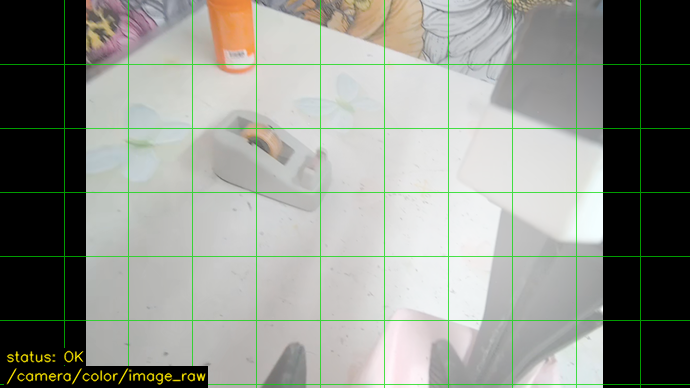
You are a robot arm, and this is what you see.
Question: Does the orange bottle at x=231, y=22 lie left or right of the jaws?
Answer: For the orange bottle at x=231, y=22, it's left.

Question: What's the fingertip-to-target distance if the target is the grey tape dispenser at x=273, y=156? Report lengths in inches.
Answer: Approximately 11 in.

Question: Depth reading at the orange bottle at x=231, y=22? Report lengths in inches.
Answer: 17 in, roughly.

